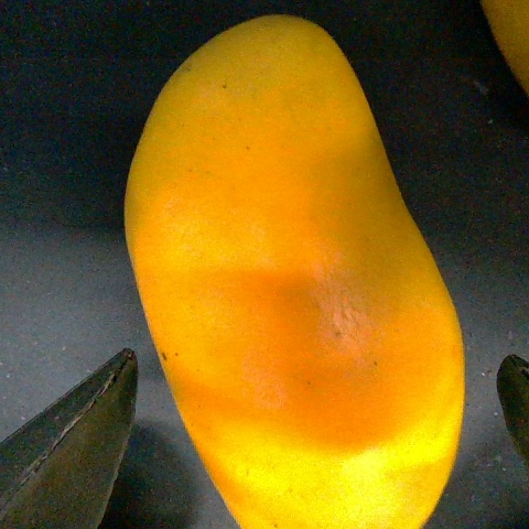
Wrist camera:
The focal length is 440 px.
**What side-to-side motion aligns the claw with the mango seen at (291,276) in mm?**
Left 6 mm

**For the mango seen at (291,276), give the up-or-down offset from the gripper's boresight in the wrist image. Give it in mm.**
Up 31 mm

